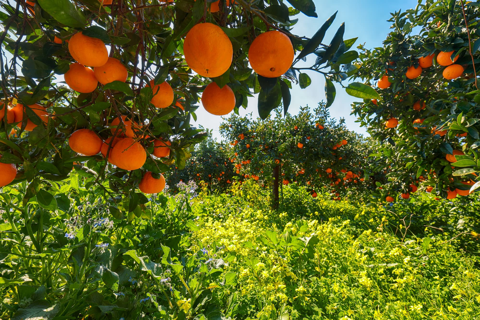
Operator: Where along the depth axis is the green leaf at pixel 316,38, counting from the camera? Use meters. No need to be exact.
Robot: Its depth is about 0.44 meters.
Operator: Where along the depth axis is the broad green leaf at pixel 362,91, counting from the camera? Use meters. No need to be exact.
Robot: Its depth is about 0.52 meters.
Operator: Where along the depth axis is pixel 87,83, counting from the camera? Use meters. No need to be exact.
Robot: Its depth is about 0.57 meters.
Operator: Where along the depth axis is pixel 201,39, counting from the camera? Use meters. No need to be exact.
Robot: Its depth is about 0.44 meters.
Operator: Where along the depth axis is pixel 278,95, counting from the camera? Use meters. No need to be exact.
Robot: Its depth is about 0.57 meters.
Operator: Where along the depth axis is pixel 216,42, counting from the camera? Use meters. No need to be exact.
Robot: Its depth is about 0.44 meters.
